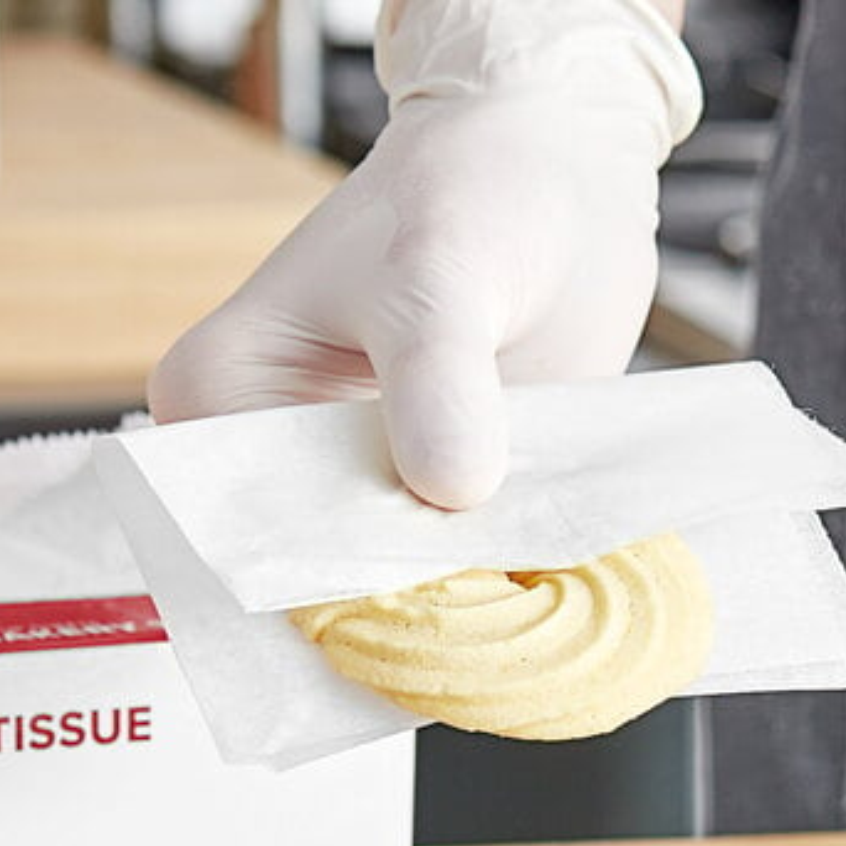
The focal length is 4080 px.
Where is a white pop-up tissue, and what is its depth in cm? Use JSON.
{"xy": [547, 513], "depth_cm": 84.0}
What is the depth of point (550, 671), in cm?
82.5
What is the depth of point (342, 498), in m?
0.837
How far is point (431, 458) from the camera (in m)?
0.828
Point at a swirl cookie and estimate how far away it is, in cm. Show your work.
Position in the image: (530, 644)
Edges: (327, 659), (708, 629)
Size in pixels = sqrt((708 - 327)**2 + (659 - 629)**2) = 382 px
Actual size ~ 7.8 cm
Distance = focal length * actual size / size in pixels = 4080 * 7.8 / 382 = 83.3 cm
